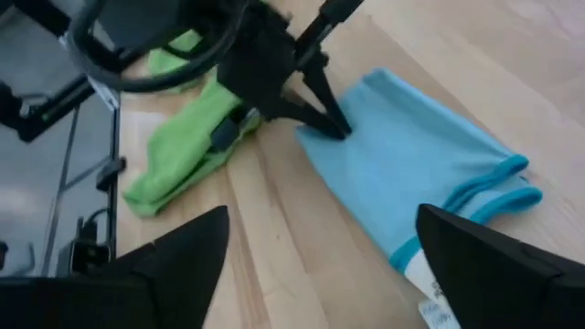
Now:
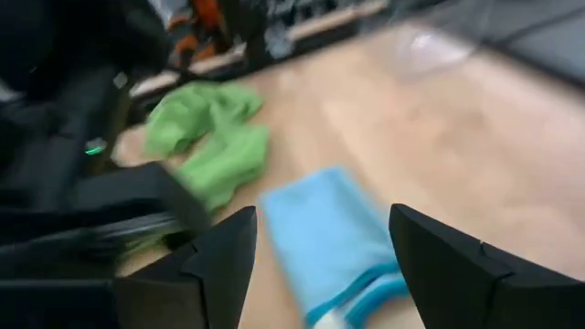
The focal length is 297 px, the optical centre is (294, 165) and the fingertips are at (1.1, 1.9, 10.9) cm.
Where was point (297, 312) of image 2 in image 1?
[380, 255]
